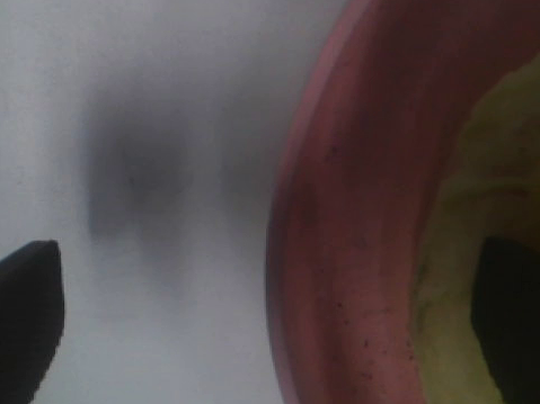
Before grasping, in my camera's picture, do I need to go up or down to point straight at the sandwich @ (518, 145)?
up
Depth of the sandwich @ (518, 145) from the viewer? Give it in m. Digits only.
0.118
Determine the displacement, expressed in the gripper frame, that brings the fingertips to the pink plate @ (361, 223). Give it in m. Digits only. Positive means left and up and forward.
[-0.021, +0.008, +0.009]
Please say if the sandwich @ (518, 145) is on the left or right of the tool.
right
